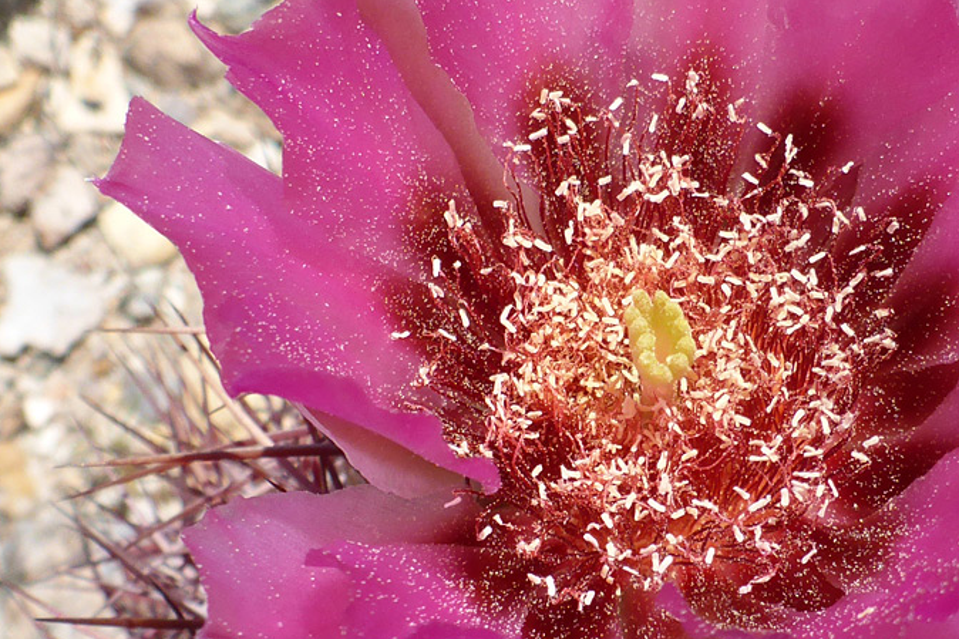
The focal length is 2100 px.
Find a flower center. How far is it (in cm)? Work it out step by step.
Location: (629, 359)
Edge pixels: (633, 83), (693, 608)
Size in the image = sqrt((693 - 633)**2 + (608 - 83)**2) = 528 px
Actual size ~ 3.8 cm
Depth = focal length * actual size / size in the image = 2100 * 3.8 / 528 = 15.1 cm
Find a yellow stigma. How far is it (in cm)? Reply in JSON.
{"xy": [659, 342], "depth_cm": 15.3}
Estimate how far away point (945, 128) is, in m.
0.143
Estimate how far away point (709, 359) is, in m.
0.156
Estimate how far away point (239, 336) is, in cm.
12.6
